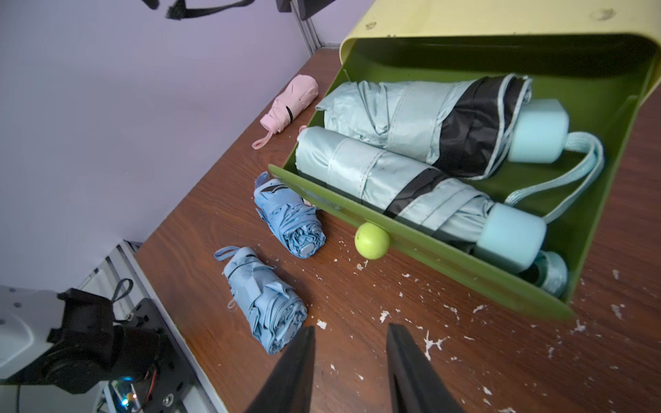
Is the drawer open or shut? The drawer is open.
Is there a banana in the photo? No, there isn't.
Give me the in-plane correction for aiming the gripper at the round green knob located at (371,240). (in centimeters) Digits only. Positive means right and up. [+2.1, +0.3]
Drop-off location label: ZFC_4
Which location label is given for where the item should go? The item should go to the location labelled ZFC_4.
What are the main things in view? Folded umbrellas, a green drawer with a round knob, a brown wooden surface, and parts of a robot.
